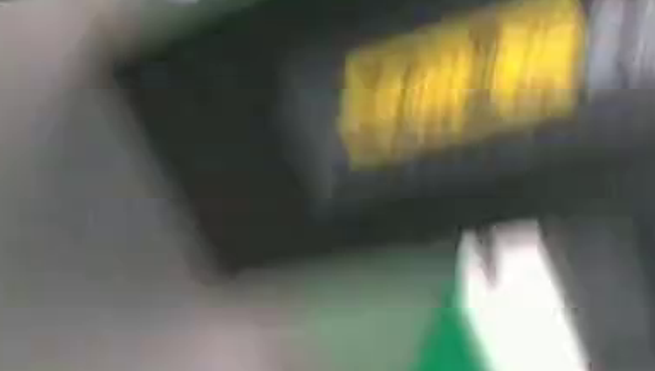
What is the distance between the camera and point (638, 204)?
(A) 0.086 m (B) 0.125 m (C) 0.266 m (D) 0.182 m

C

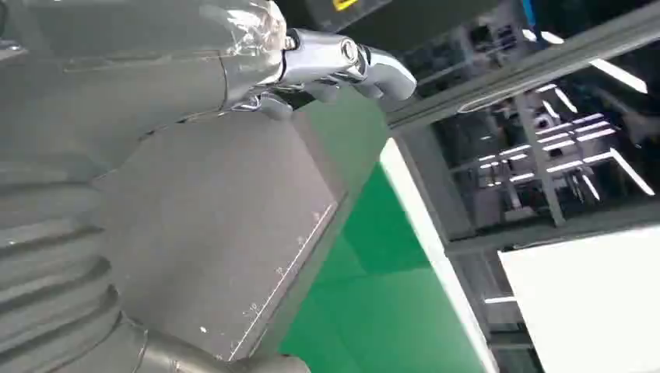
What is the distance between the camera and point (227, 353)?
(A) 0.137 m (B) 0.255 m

B

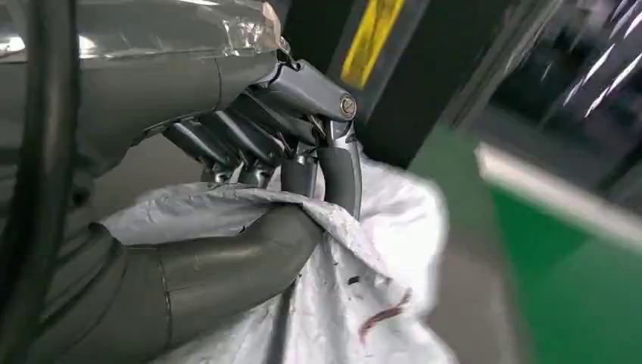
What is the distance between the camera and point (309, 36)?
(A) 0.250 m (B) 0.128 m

A

